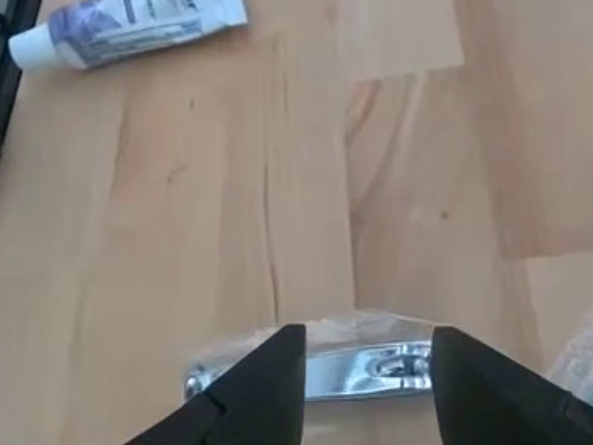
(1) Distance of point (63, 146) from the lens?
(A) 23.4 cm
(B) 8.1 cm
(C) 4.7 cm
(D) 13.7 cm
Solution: (A)
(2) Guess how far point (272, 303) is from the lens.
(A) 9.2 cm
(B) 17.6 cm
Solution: (B)
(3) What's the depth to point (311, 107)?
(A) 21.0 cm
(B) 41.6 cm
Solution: (A)
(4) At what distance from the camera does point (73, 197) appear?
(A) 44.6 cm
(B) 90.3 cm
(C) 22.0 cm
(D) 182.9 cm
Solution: (C)
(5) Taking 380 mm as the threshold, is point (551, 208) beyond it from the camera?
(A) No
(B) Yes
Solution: (A)
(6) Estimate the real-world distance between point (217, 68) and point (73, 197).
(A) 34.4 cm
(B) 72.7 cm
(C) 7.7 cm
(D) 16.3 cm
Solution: (C)
